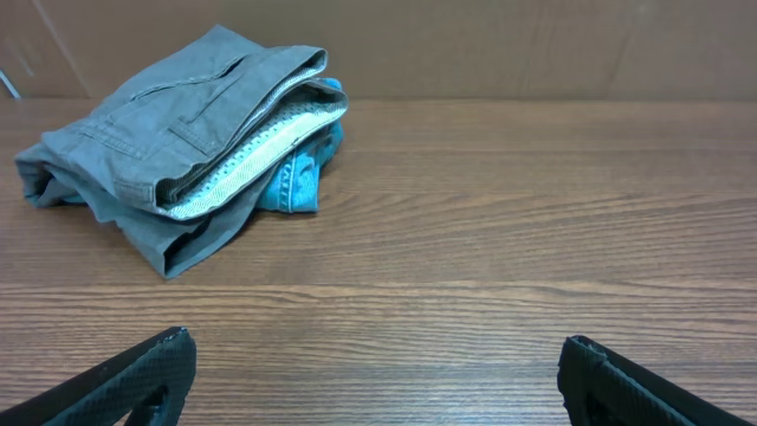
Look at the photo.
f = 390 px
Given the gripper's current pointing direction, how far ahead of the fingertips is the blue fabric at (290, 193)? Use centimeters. 26 cm in the pointing direction.
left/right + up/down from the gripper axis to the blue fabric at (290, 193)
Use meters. You'd move 0.08 m left and 0.07 m down.
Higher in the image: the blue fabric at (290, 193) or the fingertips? In the image, the blue fabric at (290, 193) appears higher than the fingertips.
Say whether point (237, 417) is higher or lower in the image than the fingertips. In the image, point (237, 417) appears lower than the fingertips.
